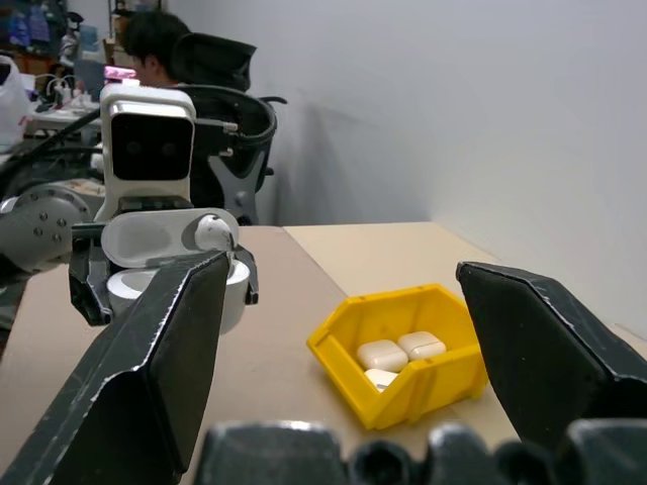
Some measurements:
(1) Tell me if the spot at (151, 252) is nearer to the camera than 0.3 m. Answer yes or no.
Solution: Yes.
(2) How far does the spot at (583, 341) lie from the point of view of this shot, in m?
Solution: Roughly 0.06 m.
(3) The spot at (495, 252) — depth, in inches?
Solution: Roughly 30 in.
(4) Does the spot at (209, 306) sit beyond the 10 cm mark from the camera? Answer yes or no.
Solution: No.
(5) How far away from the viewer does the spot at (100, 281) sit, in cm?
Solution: Roughly 17 cm.
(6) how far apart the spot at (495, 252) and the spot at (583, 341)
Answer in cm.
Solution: Roughly 77 cm.
